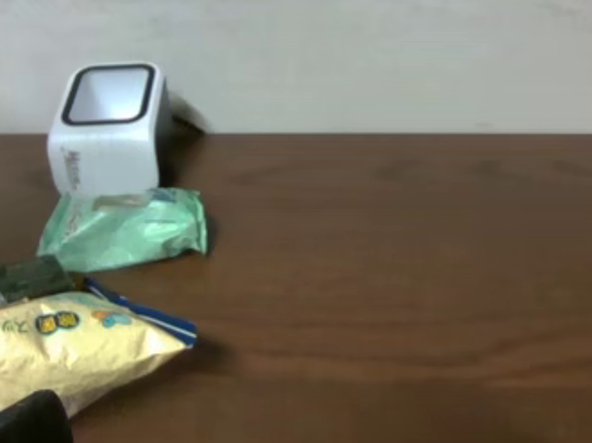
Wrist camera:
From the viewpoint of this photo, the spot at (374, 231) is 17.4 in away.
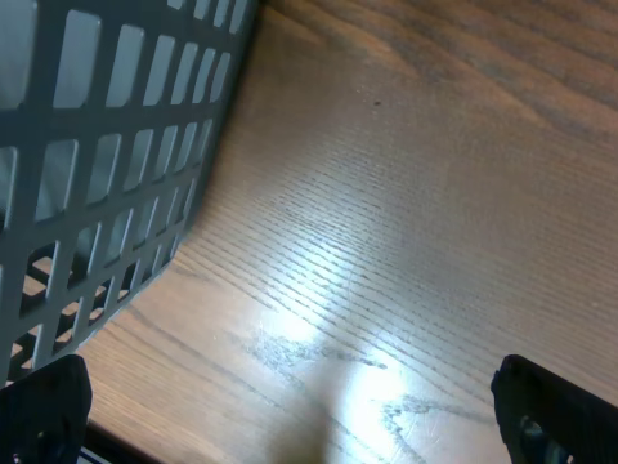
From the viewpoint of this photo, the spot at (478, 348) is 11.0 in away.
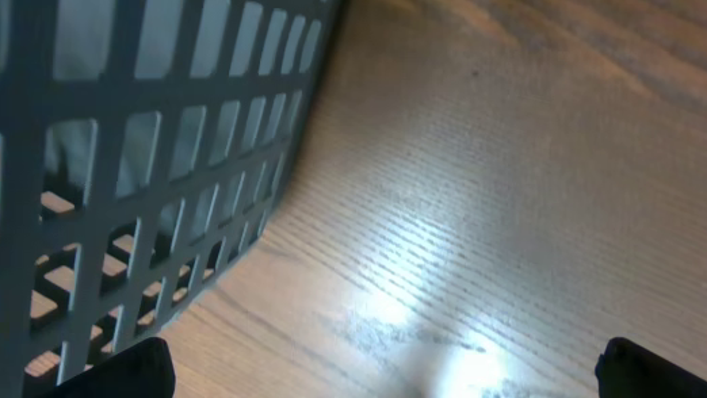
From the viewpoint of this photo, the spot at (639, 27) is 8.6 in away.
